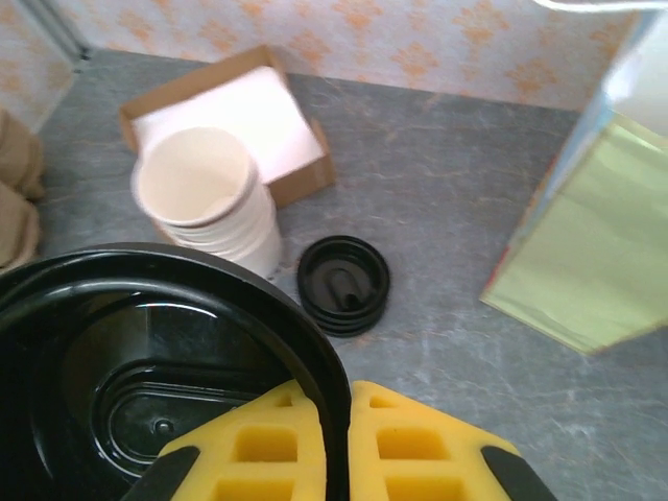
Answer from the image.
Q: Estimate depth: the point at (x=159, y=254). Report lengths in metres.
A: That's 0.074 m.
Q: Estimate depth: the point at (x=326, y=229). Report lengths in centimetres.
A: It's roughly 47.1 cm from the lens.
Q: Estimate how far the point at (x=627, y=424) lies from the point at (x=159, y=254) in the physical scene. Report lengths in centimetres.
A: I'd say 43.1 cm.
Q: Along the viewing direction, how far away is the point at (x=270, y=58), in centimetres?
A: That's 54.3 cm.
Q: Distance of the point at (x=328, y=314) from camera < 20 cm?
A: No
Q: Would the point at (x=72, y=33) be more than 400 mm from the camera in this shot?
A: Yes
